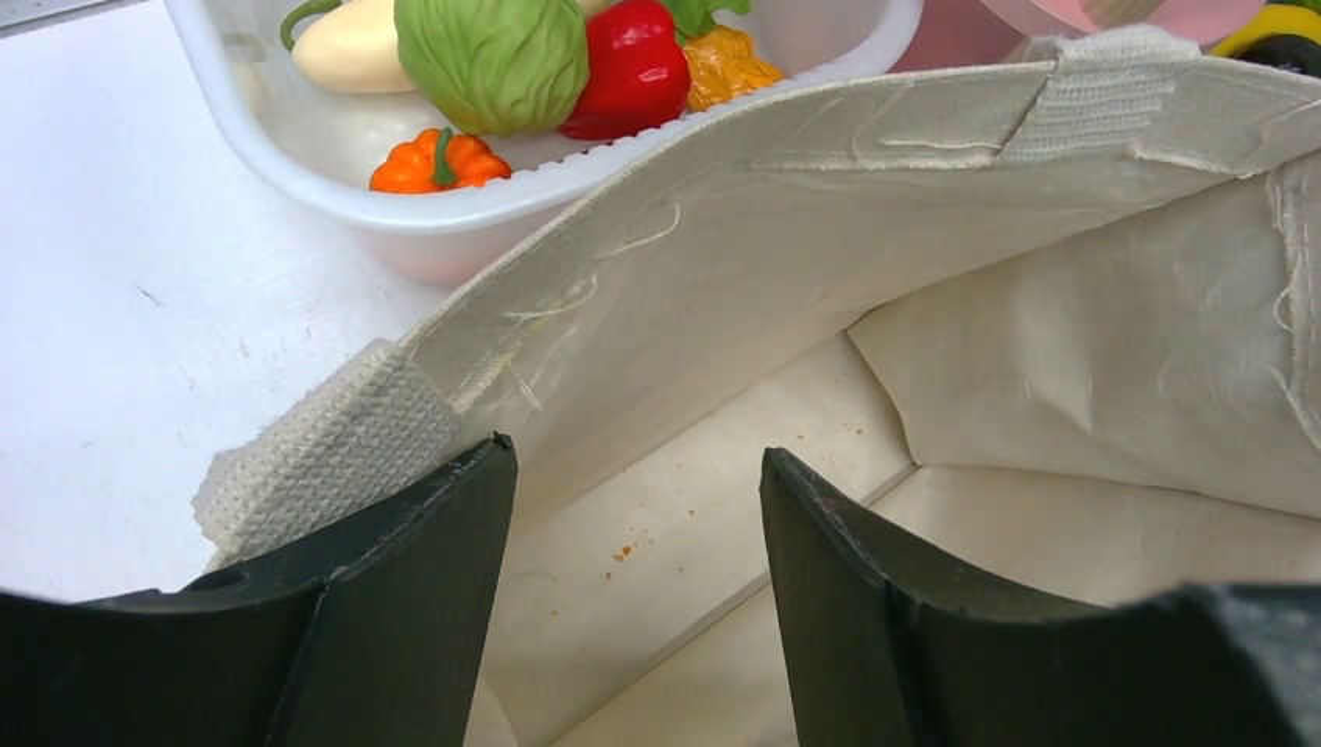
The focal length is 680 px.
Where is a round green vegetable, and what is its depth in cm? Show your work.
Position in the image: (493, 53)
Edges: (402, 67), (588, 67)
Apparent size = 588 - 402 = 186 px
Actual size ≈ 9.5 cm
Distance = focal length * actual size / apparent size = 680 * 9.5 / 186 = 34.7 cm
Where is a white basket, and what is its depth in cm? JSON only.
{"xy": [264, 105], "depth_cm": 29.9}
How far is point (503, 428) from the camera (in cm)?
15.1
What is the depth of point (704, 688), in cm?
38.4
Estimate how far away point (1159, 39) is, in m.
0.147
